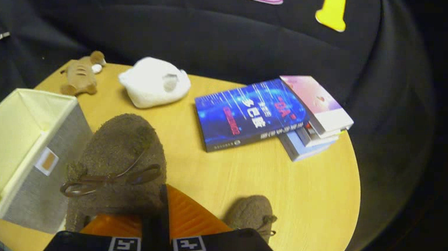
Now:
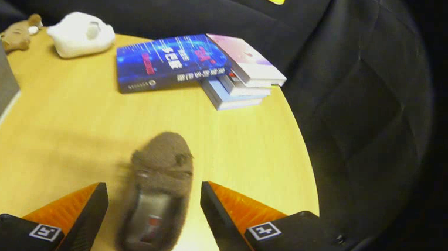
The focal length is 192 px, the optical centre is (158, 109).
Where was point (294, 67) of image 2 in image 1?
[353, 95]
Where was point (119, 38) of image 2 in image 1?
[193, 83]
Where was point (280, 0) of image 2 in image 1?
[342, 27]
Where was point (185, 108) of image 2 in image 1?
[265, 163]
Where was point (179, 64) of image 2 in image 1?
[263, 122]
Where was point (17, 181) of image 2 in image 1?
hidden
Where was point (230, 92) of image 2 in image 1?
[305, 145]
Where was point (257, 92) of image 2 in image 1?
[328, 140]
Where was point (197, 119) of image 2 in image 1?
[276, 173]
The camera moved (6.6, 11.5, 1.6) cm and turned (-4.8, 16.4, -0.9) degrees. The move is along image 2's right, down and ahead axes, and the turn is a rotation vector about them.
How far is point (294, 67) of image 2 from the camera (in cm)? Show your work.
Match in image 1: (353, 95)
Lens distortion: too large to triangulate
Depth ≈ 77.4 cm
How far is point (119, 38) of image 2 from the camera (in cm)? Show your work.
Match in image 1: (193, 83)
Lens distortion: too large to triangulate
Depth ≈ 62.6 cm
